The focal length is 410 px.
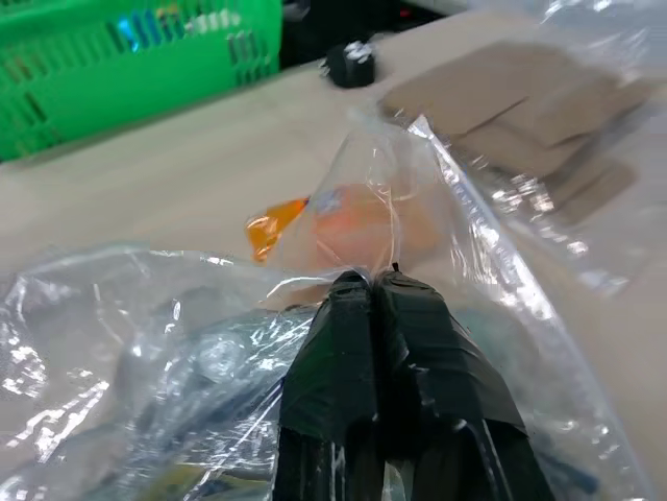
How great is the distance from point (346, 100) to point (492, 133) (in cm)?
18.0

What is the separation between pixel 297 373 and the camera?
0.210 ft

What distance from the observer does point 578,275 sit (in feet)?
0.863

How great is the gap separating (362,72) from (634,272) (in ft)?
1.061

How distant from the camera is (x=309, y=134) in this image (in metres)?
0.414

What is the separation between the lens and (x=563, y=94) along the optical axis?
349mm

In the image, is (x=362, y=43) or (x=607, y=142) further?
(x=362, y=43)

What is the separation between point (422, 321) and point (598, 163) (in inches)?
12.20

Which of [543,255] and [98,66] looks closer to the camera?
[543,255]

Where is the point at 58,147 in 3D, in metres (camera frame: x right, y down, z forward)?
(-0.303, -0.118, 0.449)

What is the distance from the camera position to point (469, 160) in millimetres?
313

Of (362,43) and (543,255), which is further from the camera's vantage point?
(362,43)

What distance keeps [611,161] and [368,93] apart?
0.815 ft

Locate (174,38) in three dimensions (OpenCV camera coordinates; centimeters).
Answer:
(-16.6, -23.0, 43.0)

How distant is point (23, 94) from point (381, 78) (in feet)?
1.230

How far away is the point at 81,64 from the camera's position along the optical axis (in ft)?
1.336

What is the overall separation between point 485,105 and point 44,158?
45.4cm

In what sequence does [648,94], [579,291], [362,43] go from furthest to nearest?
[362,43] → [648,94] → [579,291]

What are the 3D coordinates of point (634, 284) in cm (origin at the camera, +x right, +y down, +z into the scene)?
(19.2, 2.0, 25.6)

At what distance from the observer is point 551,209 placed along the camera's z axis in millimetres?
286

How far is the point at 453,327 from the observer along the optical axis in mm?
68

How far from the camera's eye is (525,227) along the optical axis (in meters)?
0.286

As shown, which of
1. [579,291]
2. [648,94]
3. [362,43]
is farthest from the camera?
[362,43]
